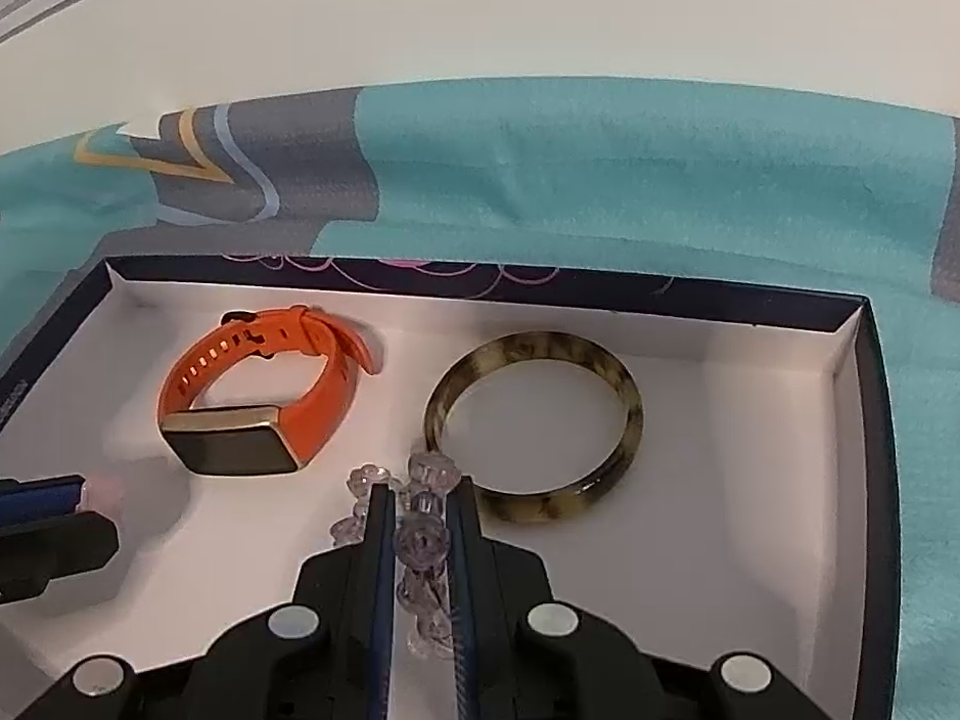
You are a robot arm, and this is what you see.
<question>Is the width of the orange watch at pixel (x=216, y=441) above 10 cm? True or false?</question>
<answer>False.</answer>
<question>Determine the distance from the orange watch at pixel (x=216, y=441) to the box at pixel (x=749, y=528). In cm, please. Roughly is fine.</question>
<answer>15</answer>
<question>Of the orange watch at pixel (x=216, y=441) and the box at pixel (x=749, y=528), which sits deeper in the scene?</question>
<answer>orange watch</answer>
